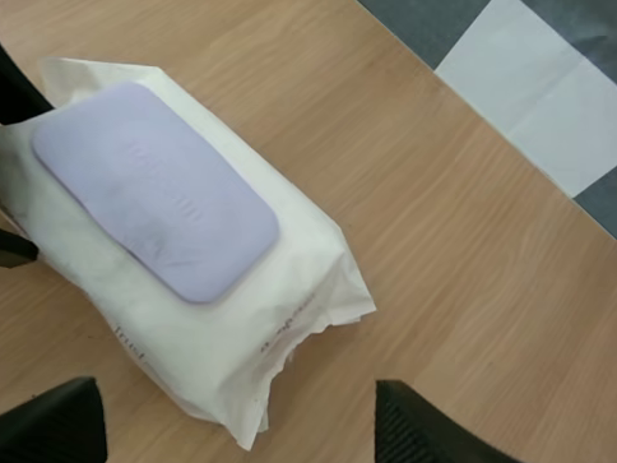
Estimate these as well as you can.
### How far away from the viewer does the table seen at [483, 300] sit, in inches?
13.8 inches

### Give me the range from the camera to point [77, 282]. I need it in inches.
8.5 inches

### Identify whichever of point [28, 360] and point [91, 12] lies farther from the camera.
Point [91, 12]

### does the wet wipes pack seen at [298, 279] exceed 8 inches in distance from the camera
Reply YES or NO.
YES

